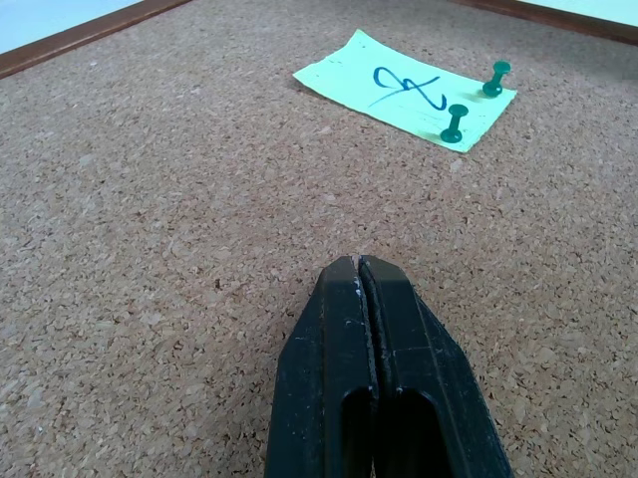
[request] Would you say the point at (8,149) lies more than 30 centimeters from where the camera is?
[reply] No.
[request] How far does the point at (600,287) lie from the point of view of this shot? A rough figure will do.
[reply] Approx. 11 centimeters.
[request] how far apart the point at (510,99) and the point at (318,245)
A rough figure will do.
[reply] Approx. 11 centimeters.
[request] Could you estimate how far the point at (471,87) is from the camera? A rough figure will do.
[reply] Approx. 17 centimeters.
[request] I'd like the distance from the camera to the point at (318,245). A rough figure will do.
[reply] Approx. 11 centimeters.
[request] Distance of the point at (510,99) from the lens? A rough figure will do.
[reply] Approx. 16 centimeters.
